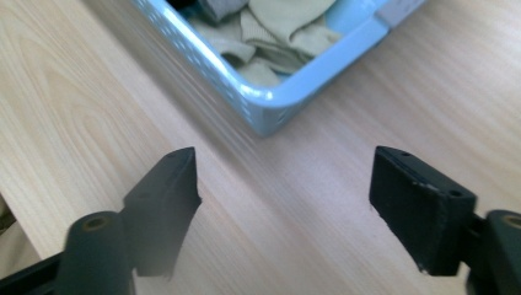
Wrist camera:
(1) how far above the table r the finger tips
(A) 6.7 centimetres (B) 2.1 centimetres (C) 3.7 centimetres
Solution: (A)
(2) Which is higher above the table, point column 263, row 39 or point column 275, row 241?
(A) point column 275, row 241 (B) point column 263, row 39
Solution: (B)
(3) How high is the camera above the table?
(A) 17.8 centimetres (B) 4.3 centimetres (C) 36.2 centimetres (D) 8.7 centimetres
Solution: (A)
